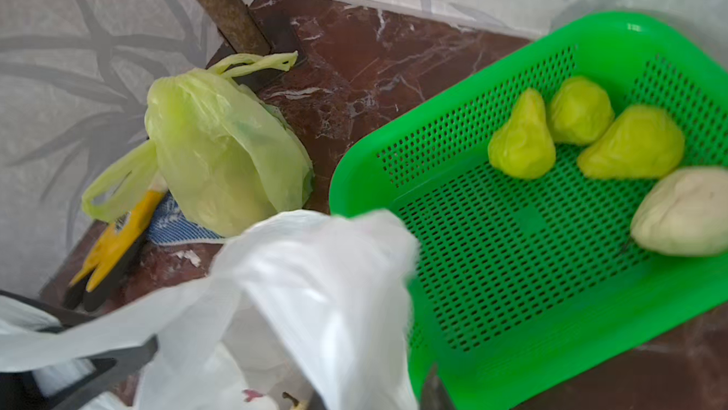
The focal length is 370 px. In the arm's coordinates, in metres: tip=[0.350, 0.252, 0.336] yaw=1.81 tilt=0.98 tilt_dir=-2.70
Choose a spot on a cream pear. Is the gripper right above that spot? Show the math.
Cream pear: pixel (695, 212)
Going straight down, the gripper lands at: (380, 390)
Error right in the image ≈ 0.207 m
Error up in the image ≈ 0.127 m
Image right, in the arm's axes = (cos(yaw), sin(yaw)) = (cos(1.81), sin(1.81)) = (-0.237, 0.972)
Image up, in the arm's axes = (-sin(yaw), cos(yaw)) = (-0.972, -0.237)
Move = error right × image right + error up × image up = 0.207 × (-0.237, 0.972) + 0.127 × (-0.972, -0.237) = (-0.173, 0.171) m
Goal = tip + move = (0.350, 0.252) + (-0.173, 0.171) = (0.177, 0.423) m
Distance to move = √((-0.173)² + 0.171²) = 0.243 m
Lined up (within 0.02 m)? 0.243 ≥ 0.02, so no
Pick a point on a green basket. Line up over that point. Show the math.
Green basket: pixel (517, 305)
Going straight down, the gripper lands at: (380, 390)
Error right in the image ≈ 0.056 m
Error up in the image ≈ 0.072 m
Image right, in the arm's axes = (cos(yaw), sin(yaw)) = (cos(1.81), sin(1.81)) = (-0.237, 0.972)
Image up, in the arm's axes = (-sin(yaw), cos(yaw)) = (-0.972, -0.237)
Move = error right × image right + error up × image up = 0.056 × (-0.237, 0.972) + 0.072 × (-0.972, -0.237) = (-0.083, 0.037) m
Goal = tip + move = (0.350, 0.252) + (-0.083, 0.037) = (0.267, 0.289) m
Distance to move = √((-0.083)² + 0.037²) = 0.091 m
Lined up before moving (within 0.02 m)? 0.091 ≥ 0.02, so no
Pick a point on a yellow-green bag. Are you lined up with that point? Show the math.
Yellow-green bag: pixel (223, 157)
Going straight down, the gripper lands at: (380, 390)
Error right in the image ≈ -0.242 m
Error up in the image ≈ 0.214 m
Image right, in the arm's axes = (cos(yaw), sin(yaw)) = (cos(1.81), sin(1.81)) = (-0.237, 0.972)
Image up, in the arm's axes = (-sin(yaw), cos(yaw)) = (-0.972, -0.237)
Move = error right × image right + error up × image up = -0.242 × (-0.237, 0.972) + 0.214 × (-0.972, -0.237) = (-0.151, -0.286) m
Goal = tip + move = (0.350, 0.252) + (-0.151, -0.286) = (0.199, -0.034) m
Distance to move = √((-0.151)² + (-0.286)²) = 0.323 m
Lined up (within 0.02 m)? 0.323 ≥ 0.02, so no
